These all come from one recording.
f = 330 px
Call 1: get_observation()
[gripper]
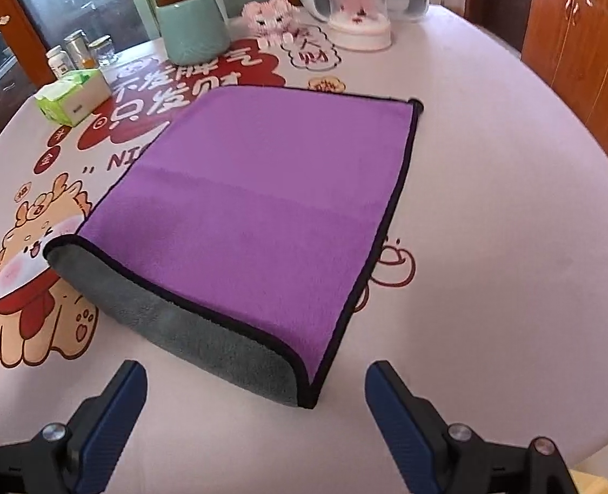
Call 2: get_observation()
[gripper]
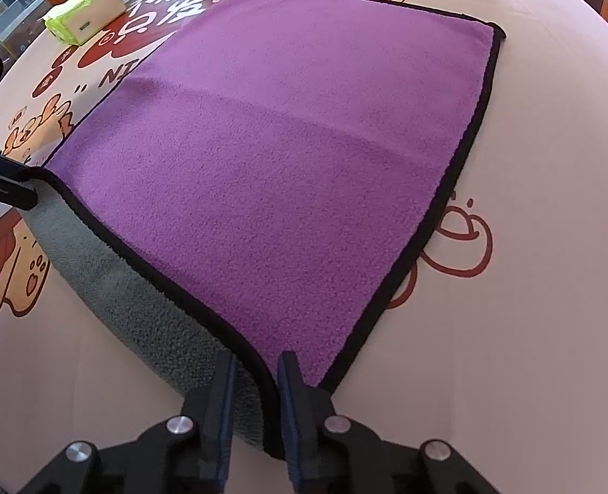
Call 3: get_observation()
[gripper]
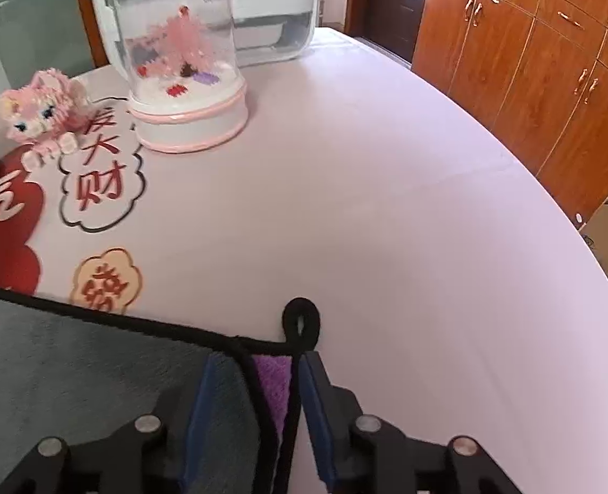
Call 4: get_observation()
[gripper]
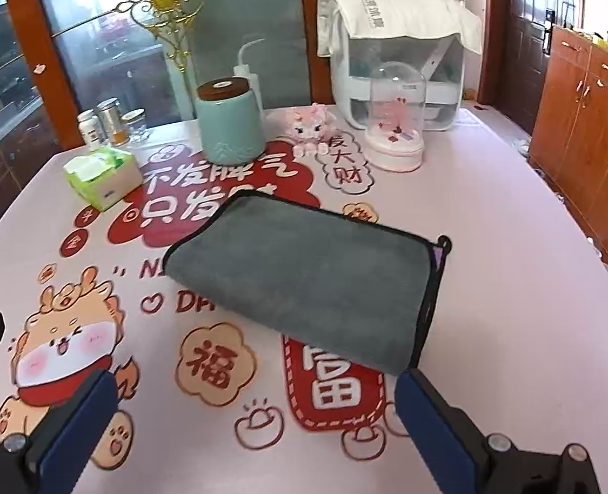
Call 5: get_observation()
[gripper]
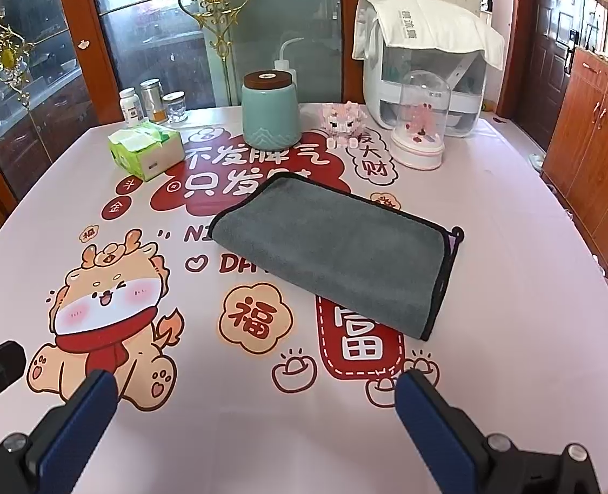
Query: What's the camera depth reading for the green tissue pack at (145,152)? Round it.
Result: 52 centimeters.
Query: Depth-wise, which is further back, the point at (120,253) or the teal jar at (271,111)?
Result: The teal jar at (271,111).
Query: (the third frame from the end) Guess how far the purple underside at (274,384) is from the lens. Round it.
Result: 15 centimeters.
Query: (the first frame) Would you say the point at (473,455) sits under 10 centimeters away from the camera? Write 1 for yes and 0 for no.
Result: 1
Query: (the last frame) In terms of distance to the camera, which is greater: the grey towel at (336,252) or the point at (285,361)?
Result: The grey towel at (336,252).
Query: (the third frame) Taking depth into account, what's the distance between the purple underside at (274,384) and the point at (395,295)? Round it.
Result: 9 centimeters.
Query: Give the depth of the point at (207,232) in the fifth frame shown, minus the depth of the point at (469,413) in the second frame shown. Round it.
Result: 33 centimeters.
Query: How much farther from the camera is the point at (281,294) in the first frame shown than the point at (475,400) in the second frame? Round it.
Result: 12 centimeters.
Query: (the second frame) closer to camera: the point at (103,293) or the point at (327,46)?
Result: The point at (103,293).
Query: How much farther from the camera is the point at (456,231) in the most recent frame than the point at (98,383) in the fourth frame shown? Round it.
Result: 37 centimeters.
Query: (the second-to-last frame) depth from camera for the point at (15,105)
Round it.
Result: 122 centimeters.
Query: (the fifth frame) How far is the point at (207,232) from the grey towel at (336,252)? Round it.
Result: 18 centimeters.
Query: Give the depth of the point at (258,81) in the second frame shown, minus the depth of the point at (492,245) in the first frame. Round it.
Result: -5 centimeters.
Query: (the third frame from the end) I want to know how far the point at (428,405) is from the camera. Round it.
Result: 16 centimeters.
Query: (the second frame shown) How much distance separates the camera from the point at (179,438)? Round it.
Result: 6 centimeters.
